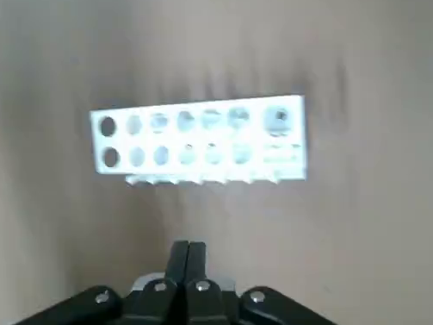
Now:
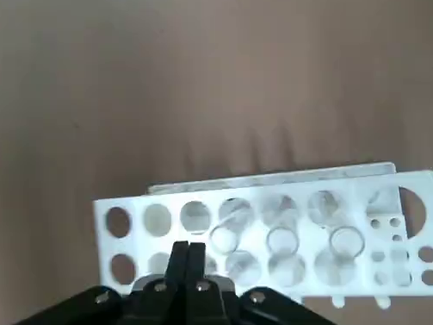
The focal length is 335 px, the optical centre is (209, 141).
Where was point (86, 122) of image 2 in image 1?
[81, 57]
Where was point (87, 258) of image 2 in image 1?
[83, 160]
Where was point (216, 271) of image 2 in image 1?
[171, 157]
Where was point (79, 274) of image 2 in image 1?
[78, 172]
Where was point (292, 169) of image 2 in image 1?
[232, 98]
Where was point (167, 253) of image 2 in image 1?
[140, 147]
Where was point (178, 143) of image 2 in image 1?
[152, 76]
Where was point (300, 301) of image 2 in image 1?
[232, 187]
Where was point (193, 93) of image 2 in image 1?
[163, 38]
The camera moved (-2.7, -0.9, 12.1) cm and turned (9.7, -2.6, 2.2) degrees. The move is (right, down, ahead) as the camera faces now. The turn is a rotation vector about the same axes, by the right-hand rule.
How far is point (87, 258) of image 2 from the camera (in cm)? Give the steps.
Same point in image 1: (83, 160)
Lens distortion: small
Corrected for the turn = (83, 160) rotated by (-9.7, 2.6, -2.2) degrees = (99, 222)
Disparity in y = 222 - 258 = -36 px
Pixels from centre = 222 - 141 = 81 px
Depth = (focal length · move down - pixels from centre · move ahead) / disparity = (335 · (-0.9) - 81 · 12.1) / (-36) = (-301.5 - 980.1) / (-36) = -1281.6 / (-36) = 35.6 cm
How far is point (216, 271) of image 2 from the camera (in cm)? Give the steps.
Same point in image 1: (171, 157)
Lens distortion: small
Corrected for the turn = (171, 157) rotated by (-9.7, 2.6, -2.2) degrees = (187, 216)
Disparity in y = 216 - 271 = -55 px
Pixels from centre = 216 - 141 = 75 px
Depth = (focal length · move down - pixels from centre · move ahead) / disparity = (335 · (-0.9) - 75 · 12.1) / (-55) = (-301.5 - 907.5) / (-55) = -1209 / (-55) = 22.0 cm
